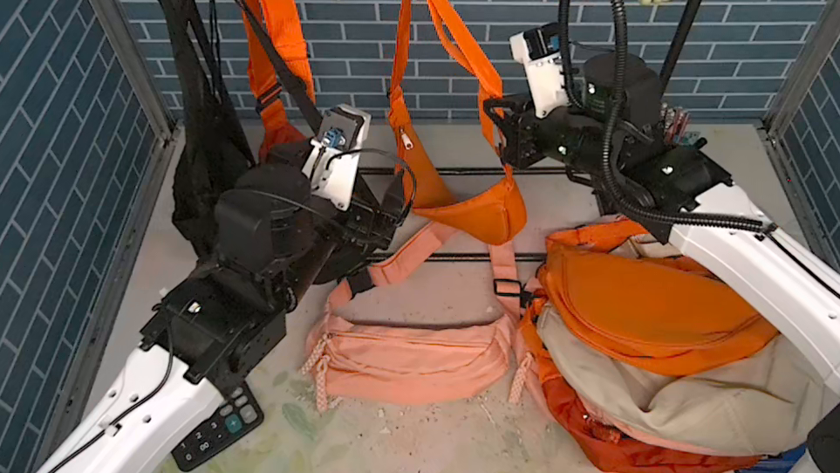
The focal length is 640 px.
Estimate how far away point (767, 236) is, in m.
0.520
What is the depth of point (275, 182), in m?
0.500
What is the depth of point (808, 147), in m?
1.194
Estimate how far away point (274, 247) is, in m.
0.496
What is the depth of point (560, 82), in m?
0.663
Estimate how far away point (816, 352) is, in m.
0.486
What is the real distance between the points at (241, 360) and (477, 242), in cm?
57.2
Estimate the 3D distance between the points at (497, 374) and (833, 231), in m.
0.663
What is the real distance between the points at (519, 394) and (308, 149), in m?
0.466
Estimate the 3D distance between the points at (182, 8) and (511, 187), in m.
0.439
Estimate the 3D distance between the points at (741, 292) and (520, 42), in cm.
31.9
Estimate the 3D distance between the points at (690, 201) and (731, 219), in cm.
3.5
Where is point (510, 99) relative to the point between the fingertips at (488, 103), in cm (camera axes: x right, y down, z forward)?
2.2, 0.3, -5.5
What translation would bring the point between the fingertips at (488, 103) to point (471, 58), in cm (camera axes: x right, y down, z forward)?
-2.1, -4.8, -3.3
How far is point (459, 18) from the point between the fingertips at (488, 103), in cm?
10.4
